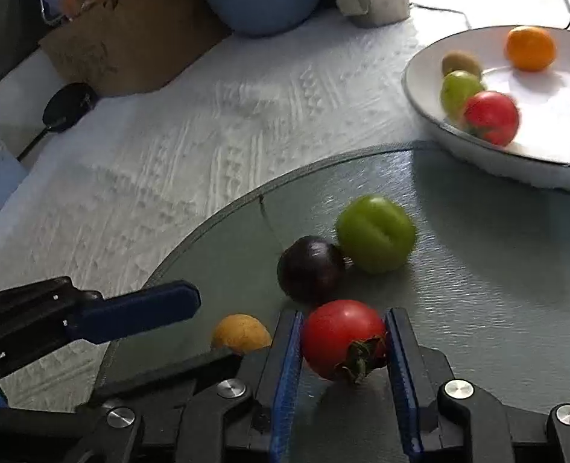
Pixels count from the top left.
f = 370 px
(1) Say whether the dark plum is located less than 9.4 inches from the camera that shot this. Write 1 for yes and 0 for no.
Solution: 1
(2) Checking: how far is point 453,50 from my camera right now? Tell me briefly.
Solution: Estimated at 8.6 inches.
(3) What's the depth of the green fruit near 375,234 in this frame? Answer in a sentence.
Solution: It's about 5.4 inches away.
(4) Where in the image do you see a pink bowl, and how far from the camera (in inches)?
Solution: No pink bowl in view, so I can't say.
